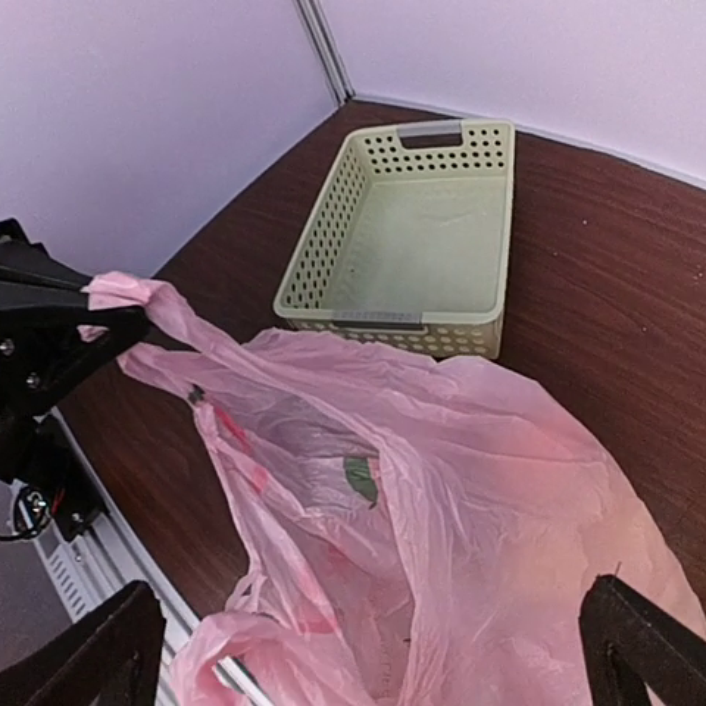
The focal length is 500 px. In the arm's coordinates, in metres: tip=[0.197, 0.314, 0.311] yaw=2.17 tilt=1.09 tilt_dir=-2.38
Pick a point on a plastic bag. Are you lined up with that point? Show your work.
Plastic bag: pixel (431, 518)
Where the gripper would land if lowered vertically: (491, 652)
Error right in the picture ~ -0.010 m
Error up in the picture ~ 0.063 m
Picture right, in the arm's axes = (cos(yaw), sin(yaw)) = (cos(2.17), sin(2.17)) = (-0.564, 0.826)
Picture up, in the arm's axes = (-sin(yaw), cos(yaw)) = (-0.826, -0.564)
Move = error right * picture right + error up * picture up = -0.010 * (-0.564, 0.826) + 0.063 * (-0.826, -0.564) = (-0.046, -0.044) m
New position = tip + move = (0.197, 0.314) + (-0.046, -0.044) = (0.151, 0.270) m
Length of the move = sqrt((-0.046)**2 + (-0.044)**2) = 0.064 m
Lined up (within 0.02 m)? 0.064 >= 0.02, so no
